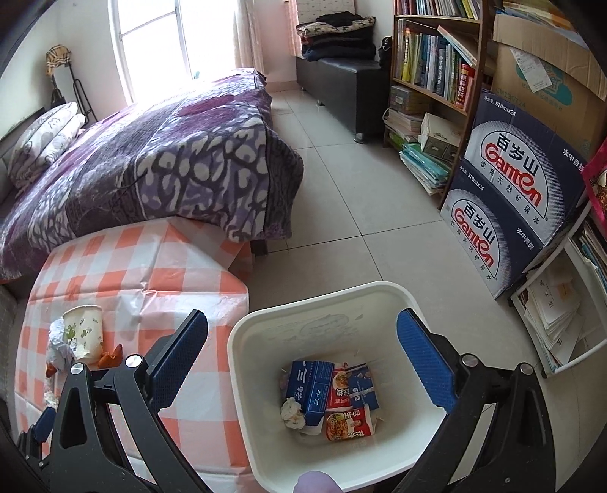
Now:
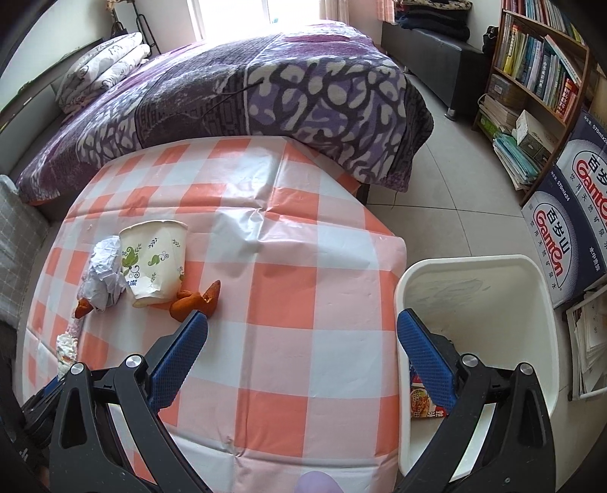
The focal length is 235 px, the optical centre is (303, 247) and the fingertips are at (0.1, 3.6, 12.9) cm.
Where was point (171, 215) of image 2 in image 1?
[94, 299]
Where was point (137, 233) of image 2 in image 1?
[72, 315]
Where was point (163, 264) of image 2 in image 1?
[89, 335]
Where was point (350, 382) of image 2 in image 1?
[200, 409]
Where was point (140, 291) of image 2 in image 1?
[78, 354]
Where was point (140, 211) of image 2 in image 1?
[76, 296]
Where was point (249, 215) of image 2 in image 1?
[136, 295]
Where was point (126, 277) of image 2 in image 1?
[70, 346]
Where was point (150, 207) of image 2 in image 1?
[82, 293]
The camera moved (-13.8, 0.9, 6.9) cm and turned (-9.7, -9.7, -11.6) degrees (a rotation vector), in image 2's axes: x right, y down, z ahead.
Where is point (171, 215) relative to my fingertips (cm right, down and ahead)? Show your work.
Match in image 1: (94, 299)
Lens distortion: too large to triangulate
Depth ≈ 24.7 cm
Right of the camera ≈ -15.8 cm
Down from the camera ≈ -3.8 cm
From the fingertips = (right, down, depth) - fingertips = (-15.8, -3.8, 24.7) - (0.1, 3.6, 12.9) = (-15.9, -7.4, 11.8) cm
Between the fingers? no
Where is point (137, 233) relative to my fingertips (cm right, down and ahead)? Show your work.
Match in image 1: (72, 315)
Lens distortion: too large to triangulate
Depth ≈ 19.4 cm
Right of the camera ≈ -16.9 cm
Down from the camera ≈ -1.5 cm
From the fingertips = (right, down, depth) - fingertips = (-16.9, -1.5, 19.4) - (0.1, 3.6, 12.9) = (-17.0, -5.1, 6.5) cm
Between the fingers? no
